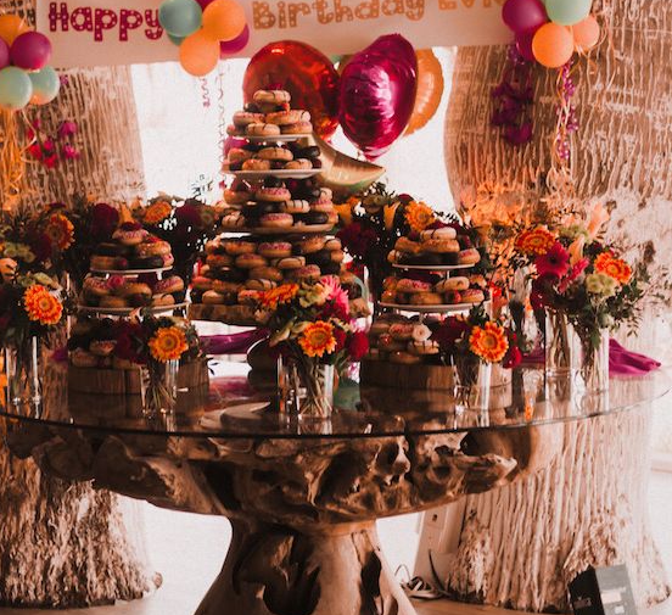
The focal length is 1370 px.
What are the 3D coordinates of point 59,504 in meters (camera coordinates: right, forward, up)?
(-0.97, 4.81, -0.69)

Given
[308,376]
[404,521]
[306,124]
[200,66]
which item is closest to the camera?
[308,376]

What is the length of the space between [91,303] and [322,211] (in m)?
0.67

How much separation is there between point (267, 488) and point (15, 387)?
71 cm

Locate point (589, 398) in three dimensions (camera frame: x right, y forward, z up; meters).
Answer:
(0.61, 3.29, -0.22)

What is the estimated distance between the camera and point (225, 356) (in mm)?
4154

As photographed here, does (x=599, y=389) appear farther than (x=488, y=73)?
No

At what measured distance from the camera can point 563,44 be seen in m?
4.27

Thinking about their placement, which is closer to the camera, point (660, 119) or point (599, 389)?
point (599, 389)

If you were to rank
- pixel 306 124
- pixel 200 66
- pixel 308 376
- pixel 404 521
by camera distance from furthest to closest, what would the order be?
pixel 404 521, pixel 200 66, pixel 306 124, pixel 308 376

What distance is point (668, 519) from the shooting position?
5.98 m

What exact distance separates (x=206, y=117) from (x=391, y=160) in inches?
48.5

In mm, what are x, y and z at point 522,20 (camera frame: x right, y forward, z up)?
(582, 4282, 895)

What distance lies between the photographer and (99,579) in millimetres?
4845

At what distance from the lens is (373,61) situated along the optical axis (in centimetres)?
439

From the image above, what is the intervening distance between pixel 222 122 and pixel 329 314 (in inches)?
74.4

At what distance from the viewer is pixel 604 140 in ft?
15.0

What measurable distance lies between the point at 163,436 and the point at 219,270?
72 centimetres

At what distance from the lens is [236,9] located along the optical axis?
445 centimetres

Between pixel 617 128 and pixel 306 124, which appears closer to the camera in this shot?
pixel 306 124

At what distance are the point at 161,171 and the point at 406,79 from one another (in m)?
4.21

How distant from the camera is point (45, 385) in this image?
3547 mm

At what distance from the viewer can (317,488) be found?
3215mm
